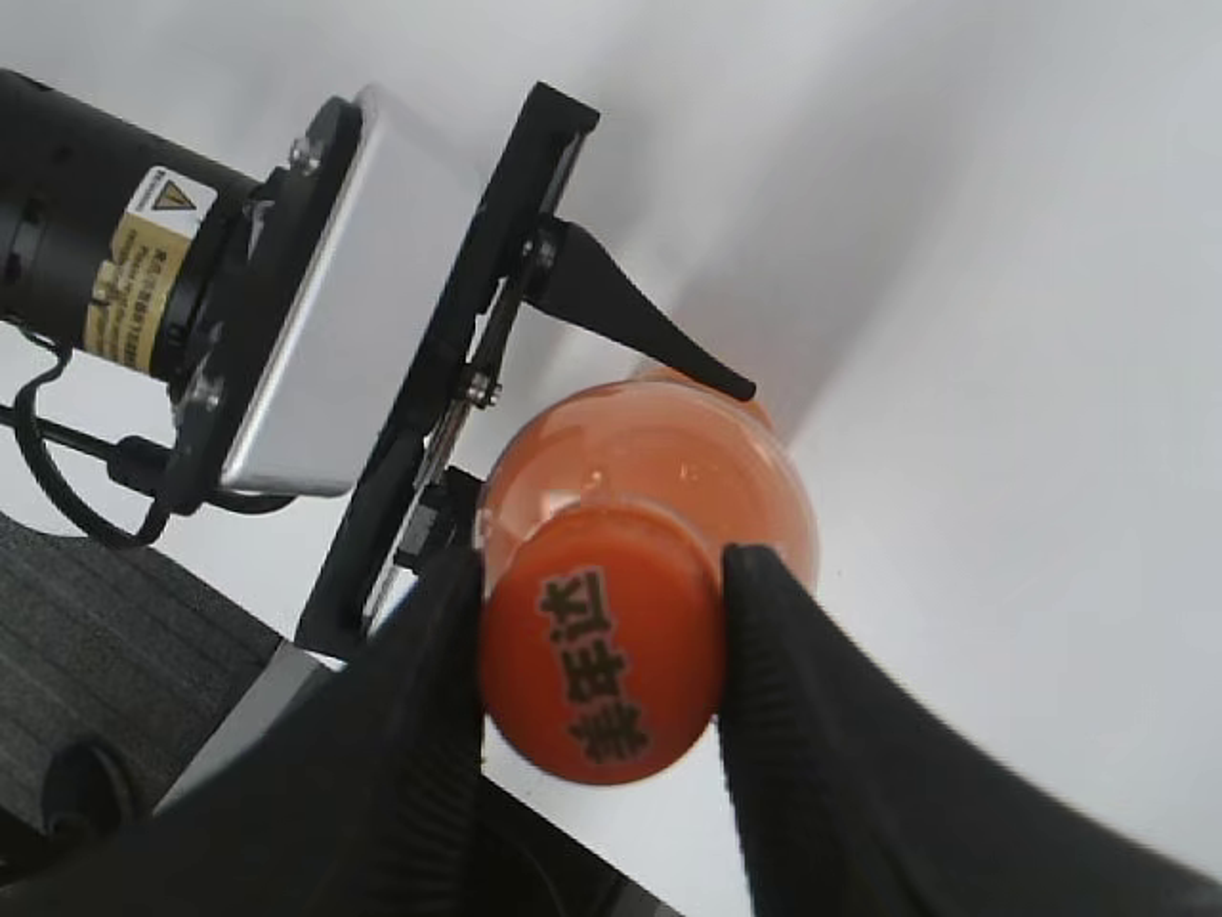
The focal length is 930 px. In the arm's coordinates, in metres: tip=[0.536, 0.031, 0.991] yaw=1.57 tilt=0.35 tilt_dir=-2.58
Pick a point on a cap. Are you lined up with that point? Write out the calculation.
Cap: pixel (602, 669)
Going straight down, the gripper lands at: (606, 619)
Offset right in the image ≈ 0.003 m
Offset up in the image ≈ 0.001 m
Image right, in the arm's axes = (cos(yaw), sin(yaw)) = (cos(1.57), sin(1.57)) = (0.001, 1.000)
Image up, in the arm's axes = (-sin(yaw), cos(yaw)) = (-1.000, 0.001)
Move = offset right × image right + offset up × image up = 0.003 × (0.001, 1.000) + 0.001 × (-1.000, 0.001) = (-0.001, 0.003) m
Target = tip + move = (0.536, 0.031) + (-0.001, 0.003) = (0.535, 0.034) m
Length of the move = √((-0.001)² + 0.003²) = 0.003 m
Lined up (within 0.02 m)? 0.003 < 0.02, so yes
